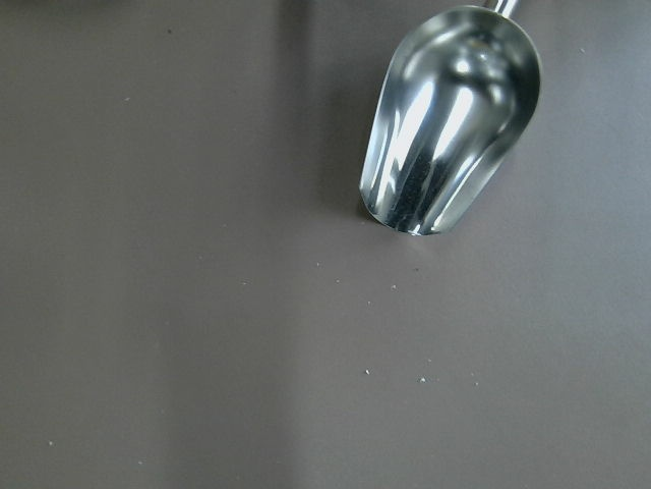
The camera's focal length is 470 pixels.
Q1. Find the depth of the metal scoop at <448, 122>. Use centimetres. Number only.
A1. 31.3

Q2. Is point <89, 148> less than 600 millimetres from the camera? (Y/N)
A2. Y

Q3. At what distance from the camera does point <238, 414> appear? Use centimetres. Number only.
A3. 33.4

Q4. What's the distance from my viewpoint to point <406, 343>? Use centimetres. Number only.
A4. 33.5

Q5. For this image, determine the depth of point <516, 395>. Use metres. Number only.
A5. 0.334

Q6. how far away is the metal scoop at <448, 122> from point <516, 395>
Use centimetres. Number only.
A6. 19.7

